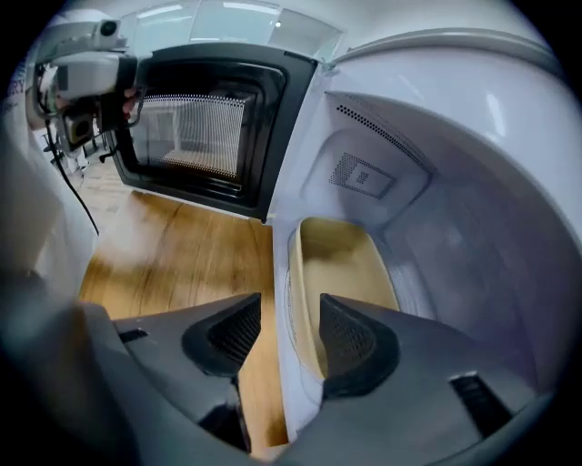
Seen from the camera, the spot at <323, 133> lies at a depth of 13 centimeters.
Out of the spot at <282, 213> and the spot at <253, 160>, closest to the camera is the spot at <253, 160>.
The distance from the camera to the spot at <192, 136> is 14 centimeters.
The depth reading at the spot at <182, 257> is 17 centimeters.
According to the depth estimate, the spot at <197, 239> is 20 centimeters from the camera.
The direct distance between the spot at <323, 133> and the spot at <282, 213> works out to 13 centimeters.
